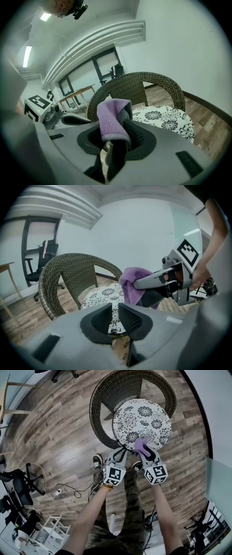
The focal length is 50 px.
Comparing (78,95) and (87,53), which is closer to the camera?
(87,53)

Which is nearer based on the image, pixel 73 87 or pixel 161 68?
pixel 161 68

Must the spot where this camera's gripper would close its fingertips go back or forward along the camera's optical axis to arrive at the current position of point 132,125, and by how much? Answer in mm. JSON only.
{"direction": "back", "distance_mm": 28}

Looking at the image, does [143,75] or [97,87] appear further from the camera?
[97,87]

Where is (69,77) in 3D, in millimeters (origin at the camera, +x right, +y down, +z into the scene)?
(-2361, -774, 2183)

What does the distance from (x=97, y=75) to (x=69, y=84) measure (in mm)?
1650

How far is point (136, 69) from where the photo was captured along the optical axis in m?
1.663

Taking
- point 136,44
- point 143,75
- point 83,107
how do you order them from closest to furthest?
point 143,75
point 136,44
point 83,107

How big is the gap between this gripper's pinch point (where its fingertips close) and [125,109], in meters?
0.031

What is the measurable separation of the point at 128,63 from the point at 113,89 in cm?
157.4

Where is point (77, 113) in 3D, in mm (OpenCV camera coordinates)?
(-1499, 806, 1752)

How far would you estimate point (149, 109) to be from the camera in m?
0.355

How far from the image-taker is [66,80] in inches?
87.60

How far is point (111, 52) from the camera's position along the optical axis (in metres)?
1.776

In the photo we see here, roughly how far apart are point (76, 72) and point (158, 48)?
3307 mm

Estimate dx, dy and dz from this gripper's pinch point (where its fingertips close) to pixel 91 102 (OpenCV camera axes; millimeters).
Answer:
(-142, 6, 189)

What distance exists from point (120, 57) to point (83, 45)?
1.255 m

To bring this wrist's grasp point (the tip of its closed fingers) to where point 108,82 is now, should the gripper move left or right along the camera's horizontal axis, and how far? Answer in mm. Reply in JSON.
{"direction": "left", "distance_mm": 63}

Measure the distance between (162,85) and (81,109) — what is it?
8.785 ft

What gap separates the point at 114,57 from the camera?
182.3 centimetres

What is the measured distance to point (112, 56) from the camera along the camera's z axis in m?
1.826

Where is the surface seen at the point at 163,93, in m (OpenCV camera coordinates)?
(1.165, 0.021, 1.143)

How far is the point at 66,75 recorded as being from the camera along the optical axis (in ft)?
7.026

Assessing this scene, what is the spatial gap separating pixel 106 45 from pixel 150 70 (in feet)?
5.609

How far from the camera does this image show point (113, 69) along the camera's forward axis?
1751 millimetres

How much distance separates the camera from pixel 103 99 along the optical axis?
0.364m

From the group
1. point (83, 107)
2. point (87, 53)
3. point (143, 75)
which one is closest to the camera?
point (143, 75)
